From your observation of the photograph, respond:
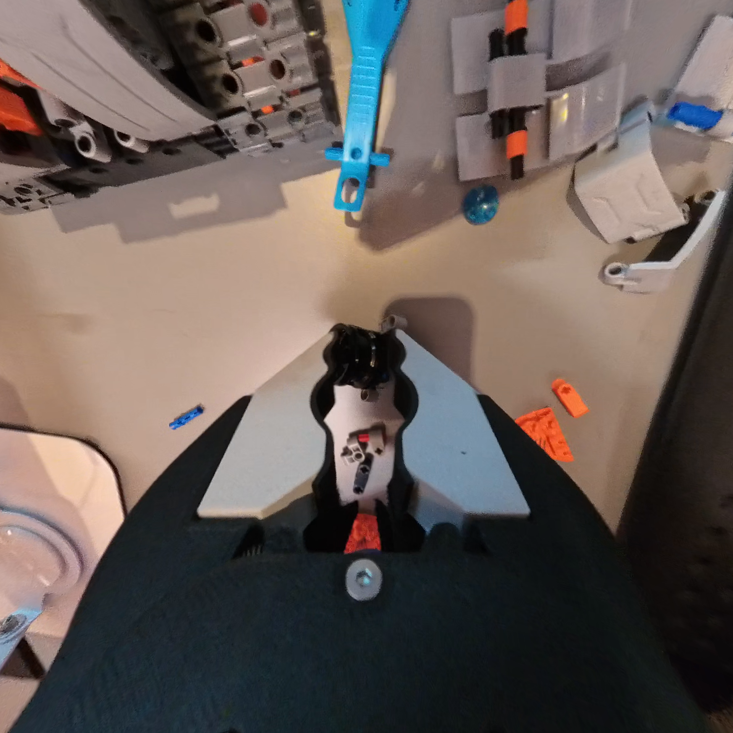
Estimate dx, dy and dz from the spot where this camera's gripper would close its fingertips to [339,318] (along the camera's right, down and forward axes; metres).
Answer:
(-0.015, -0.010, 0.014)

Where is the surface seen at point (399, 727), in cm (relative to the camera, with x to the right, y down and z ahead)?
(0.4, 4.3, 3.6)

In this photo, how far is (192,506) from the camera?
0.064m

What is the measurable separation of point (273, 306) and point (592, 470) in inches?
8.20

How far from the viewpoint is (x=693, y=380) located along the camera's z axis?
5.73 inches

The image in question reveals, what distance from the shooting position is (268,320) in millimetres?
170

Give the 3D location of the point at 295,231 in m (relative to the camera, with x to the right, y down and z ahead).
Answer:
(-0.035, -0.067, 0.153)

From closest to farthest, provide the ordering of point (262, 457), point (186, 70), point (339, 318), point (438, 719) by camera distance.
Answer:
point (438, 719), point (262, 457), point (186, 70), point (339, 318)

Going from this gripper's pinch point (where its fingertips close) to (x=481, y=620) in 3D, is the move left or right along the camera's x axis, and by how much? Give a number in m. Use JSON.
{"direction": "right", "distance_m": 0.017}

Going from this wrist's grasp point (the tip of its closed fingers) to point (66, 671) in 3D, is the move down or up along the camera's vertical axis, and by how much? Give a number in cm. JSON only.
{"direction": "down", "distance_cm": 5.8}

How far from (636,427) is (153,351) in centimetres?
28.0

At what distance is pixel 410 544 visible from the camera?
0.676ft

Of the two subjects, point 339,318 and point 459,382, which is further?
point 339,318

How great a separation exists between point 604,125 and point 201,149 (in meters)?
0.154

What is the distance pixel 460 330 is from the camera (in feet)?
0.532

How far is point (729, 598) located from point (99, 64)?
0.356 meters

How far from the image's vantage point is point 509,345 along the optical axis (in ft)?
0.533

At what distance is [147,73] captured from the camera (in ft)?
0.232

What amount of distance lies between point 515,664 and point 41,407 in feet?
0.937

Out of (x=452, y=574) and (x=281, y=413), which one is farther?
(x=281, y=413)

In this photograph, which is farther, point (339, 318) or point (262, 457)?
point (339, 318)

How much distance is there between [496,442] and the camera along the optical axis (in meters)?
0.078

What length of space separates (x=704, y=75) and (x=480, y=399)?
0.519 feet

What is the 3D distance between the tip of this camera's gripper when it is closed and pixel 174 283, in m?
0.110

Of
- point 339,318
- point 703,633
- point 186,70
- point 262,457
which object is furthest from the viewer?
point 703,633

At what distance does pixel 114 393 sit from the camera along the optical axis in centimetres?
19.4

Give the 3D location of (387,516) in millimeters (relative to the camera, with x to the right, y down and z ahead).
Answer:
(14, 100, 206)
